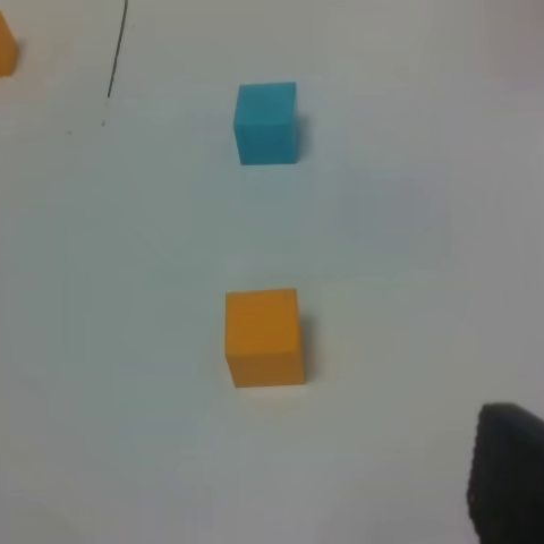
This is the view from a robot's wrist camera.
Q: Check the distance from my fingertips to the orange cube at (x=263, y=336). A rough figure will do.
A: Close to 24 centimeters.
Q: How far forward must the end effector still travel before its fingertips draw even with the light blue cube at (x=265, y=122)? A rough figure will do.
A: The light blue cube at (x=265, y=122): 36 centimeters.
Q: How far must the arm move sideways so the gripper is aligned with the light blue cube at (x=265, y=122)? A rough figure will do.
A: 5 centimeters right.
